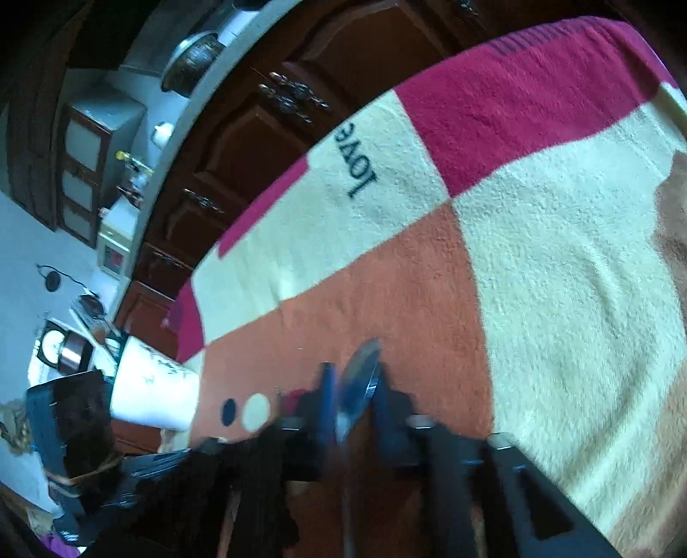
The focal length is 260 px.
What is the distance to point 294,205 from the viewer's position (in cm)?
19.9

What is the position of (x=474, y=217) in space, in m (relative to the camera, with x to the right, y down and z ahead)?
(0.064, -0.044, 0.117)

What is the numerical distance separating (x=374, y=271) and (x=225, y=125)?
1.964 feet

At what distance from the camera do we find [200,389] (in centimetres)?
29.5

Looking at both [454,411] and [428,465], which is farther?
[454,411]

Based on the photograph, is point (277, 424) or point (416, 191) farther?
point (416, 191)

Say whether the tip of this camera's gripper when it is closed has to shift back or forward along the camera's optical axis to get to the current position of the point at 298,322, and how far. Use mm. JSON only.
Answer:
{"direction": "forward", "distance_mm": 63}

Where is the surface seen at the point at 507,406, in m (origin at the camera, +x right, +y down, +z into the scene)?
(0.059, 0.037, 0.079)

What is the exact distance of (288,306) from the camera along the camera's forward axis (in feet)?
0.683

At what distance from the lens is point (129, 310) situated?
994 mm

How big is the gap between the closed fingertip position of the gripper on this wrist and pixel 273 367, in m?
0.086

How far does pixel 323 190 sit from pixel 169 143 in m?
0.623

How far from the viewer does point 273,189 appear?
0.213 m

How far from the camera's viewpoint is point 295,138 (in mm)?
523

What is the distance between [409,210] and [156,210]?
0.906 m

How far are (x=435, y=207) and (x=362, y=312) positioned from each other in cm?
7.2

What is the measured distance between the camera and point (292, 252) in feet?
0.690

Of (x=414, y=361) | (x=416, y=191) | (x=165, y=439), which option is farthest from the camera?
(x=165, y=439)

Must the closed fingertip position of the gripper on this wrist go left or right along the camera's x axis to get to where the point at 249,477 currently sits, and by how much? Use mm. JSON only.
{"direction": "left", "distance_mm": 26}

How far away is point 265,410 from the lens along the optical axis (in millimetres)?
178

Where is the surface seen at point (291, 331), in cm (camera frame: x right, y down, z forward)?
(-4.1, 2.0, 19.5)

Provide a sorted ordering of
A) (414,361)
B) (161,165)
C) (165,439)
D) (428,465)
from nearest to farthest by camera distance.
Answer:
1. (428,465)
2. (414,361)
3. (165,439)
4. (161,165)

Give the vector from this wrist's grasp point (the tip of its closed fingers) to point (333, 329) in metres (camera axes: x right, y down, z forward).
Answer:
(-0.008, -0.021, 0.034)

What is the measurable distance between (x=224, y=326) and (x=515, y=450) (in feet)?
0.988

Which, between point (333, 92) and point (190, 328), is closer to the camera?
point (190, 328)

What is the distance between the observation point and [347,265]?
17.6cm

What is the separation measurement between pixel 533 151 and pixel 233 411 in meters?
0.290
